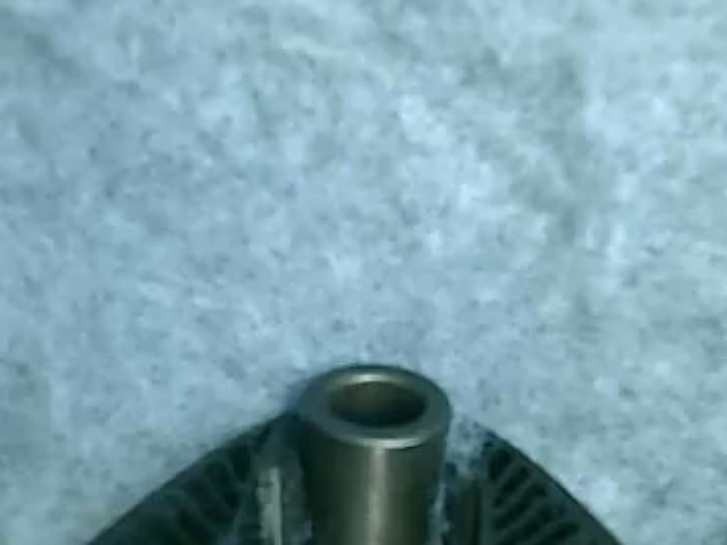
What's the z-distance of pixel (238, 248) from the camera?
=> 4.3 inches
Can you measure pixel (238, 248) to pixel (44, 74)?
=> 1.1 inches
I'd like the distance from the camera to pixel (240, 158).
=> 4.1 inches
Now find how far pixel (654, 222) is from pixel (572, 462).
=> 1.3 inches
